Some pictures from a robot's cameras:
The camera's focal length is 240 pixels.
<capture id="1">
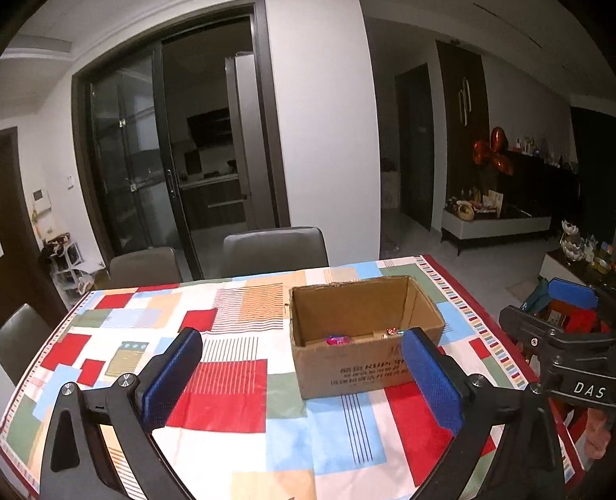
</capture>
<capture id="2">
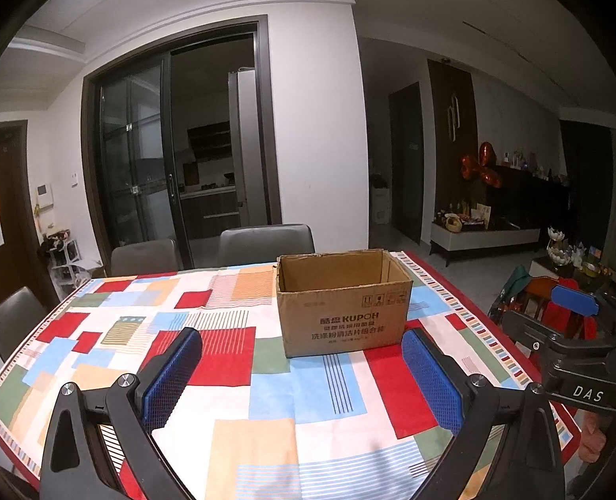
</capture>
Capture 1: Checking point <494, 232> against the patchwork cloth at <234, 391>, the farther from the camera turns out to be point <494, 232>.
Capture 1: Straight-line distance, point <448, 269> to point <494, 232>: 847 millimetres.
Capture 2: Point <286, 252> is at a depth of 914 millimetres.
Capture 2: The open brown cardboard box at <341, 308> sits 390 millimetres from the camera.
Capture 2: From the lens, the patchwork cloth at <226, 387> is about 361 millimetres away.
